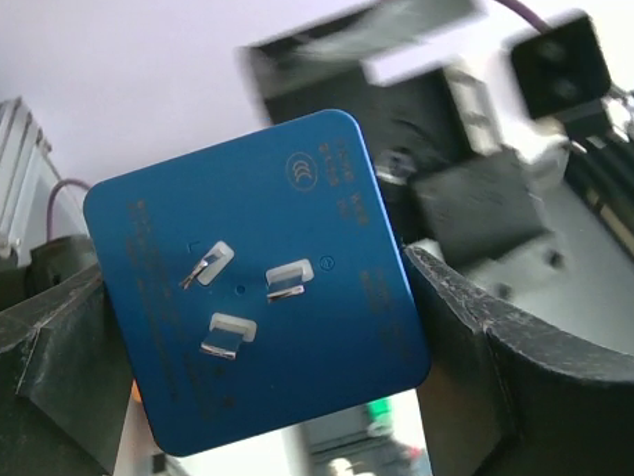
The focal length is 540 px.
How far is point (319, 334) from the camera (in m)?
0.11
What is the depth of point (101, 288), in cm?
11.2
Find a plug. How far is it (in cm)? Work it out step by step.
Pixel: (256, 284)
Edges: (213, 147), (299, 421)
Apparent size = sqrt((299 - 213)^2 + (421 - 147)^2) = 287 px
True size: about 5.9 cm
Distance = focal length * true size / apparent size = 540 * 5.9 / 287 = 11.1 cm
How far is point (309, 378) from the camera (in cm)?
11.0
